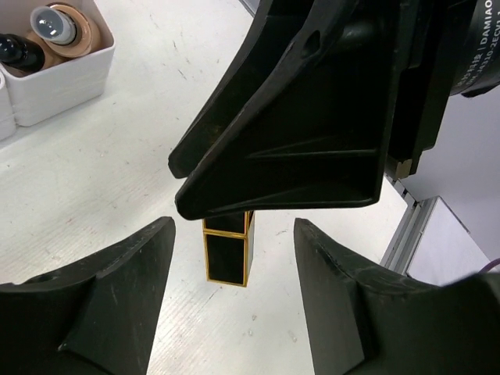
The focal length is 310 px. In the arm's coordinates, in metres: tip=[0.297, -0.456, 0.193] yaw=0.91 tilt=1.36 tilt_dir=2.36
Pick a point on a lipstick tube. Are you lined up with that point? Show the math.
Lipstick tube: at (226, 258)
Where the gripper would land if lowered vertically: (233, 225)
Error right in the picture ≈ 0.002 m
Error up in the picture ≈ -0.014 m
Picture right, in the arm's axes = (cos(yaw), sin(yaw)) = (cos(0.91), sin(0.91)) = (0.614, 0.790)
Picture up, in the arm's axes = (-sin(yaw), cos(yaw)) = (-0.790, 0.614)
Move = error right × picture right + error up × picture up = 0.002 × (0.614, 0.790) + (-0.014) × (-0.790, 0.614) = (0.012, -0.007) m
New position = tip + move = (0.297, -0.456) + (0.012, -0.007) = (0.309, -0.463) m
Distance to move = √(0.012² + (-0.007)²) = 0.014 m
Lined up (within 0.02 m)? 0.014 < 0.02, so yes
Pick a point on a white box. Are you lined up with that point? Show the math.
White box: at (58, 82)
Where the gripper would land if lowered vertically: (233, 225)
Error right in the picture ≈ -0.107 m
Error up in the picture ≈ 0.138 m
Picture right, in the arm's axes = (cos(yaw), sin(yaw)) = (cos(0.91), sin(0.91)) = (0.614, 0.790)
Picture up, in the arm's axes = (-sin(yaw), cos(yaw)) = (-0.790, 0.614)
Move = error right × picture right + error up × picture up = -0.107 × (0.614, 0.790) + 0.138 × (-0.790, 0.614) = (-0.175, 0.000) m
New position = tip + move = (0.297, -0.456) + (-0.175, 0.000) = (0.122, -0.456) m
Distance to move = √((-0.175)² + 0.000²) = 0.175 m
Lined up (within 0.02 m)? 0.175 ≥ 0.02, so no
